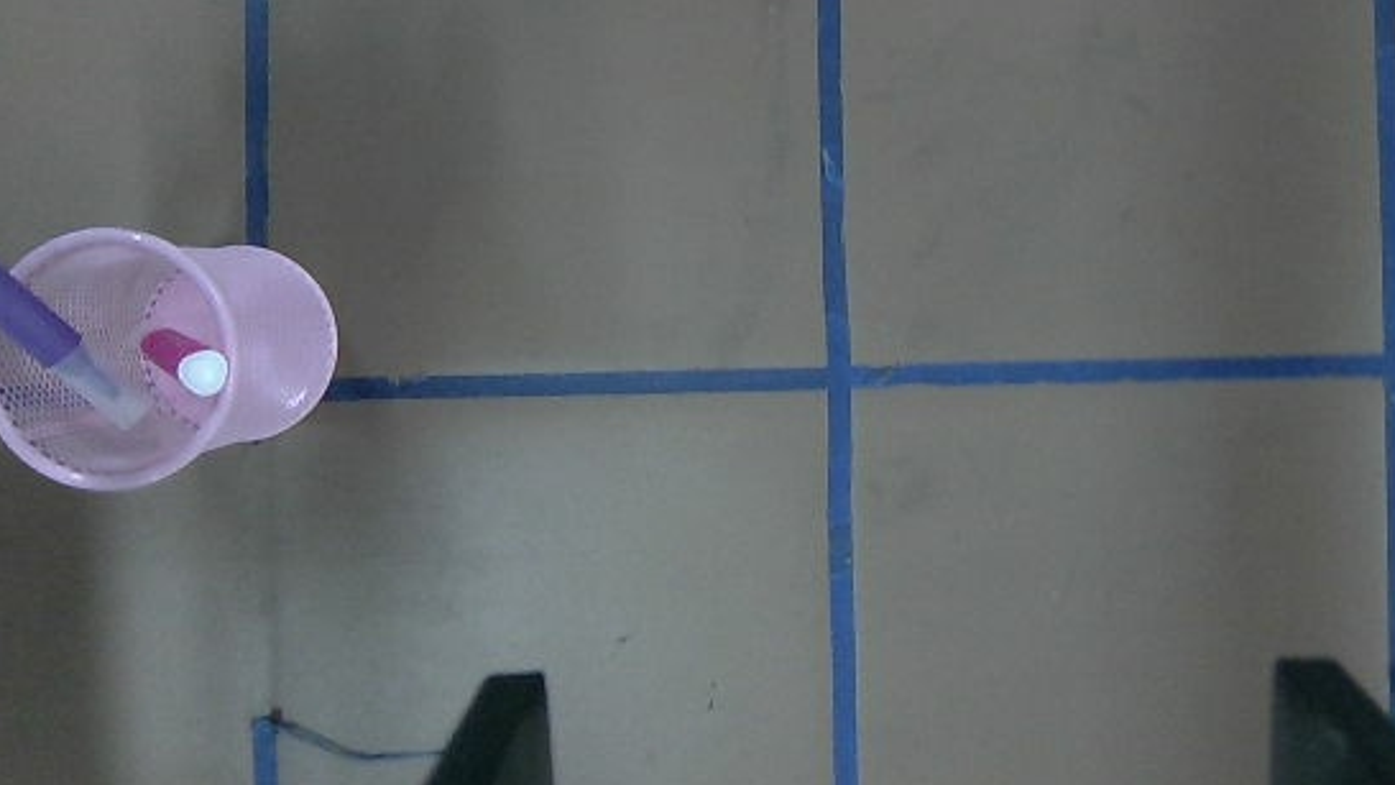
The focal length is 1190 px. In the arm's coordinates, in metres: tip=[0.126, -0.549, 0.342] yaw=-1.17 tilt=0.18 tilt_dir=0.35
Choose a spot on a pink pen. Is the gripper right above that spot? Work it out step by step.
Pink pen: pixel (192, 377)
Going straight down, the gripper lands at: (842, 452)
Offset right in the picture ≈ -0.213 m
Offset up in the picture ≈ 0.040 m
Picture right, in the arm's axes = (cos(yaw), sin(yaw)) = (cos(-1.17), sin(-1.17)) = (0.390, -0.921)
Picture up, in the arm's axes = (-sin(yaw), cos(yaw)) = (0.921, 0.390)
Move = offset right × picture right + offset up × picture up = -0.213 × (0.390, -0.921) + 0.040 × (0.921, 0.390) = (-0.046, 0.212) m
Goal = tip + move = (0.126, -0.549) + (-0.046, 0.212) = (0.080, -0.337) m
Length of the move = √((-0.046)² + 0.212²) = 0.217 m
Lined up (within 0.02 m)? 0.217 ≥ 0.02, so no
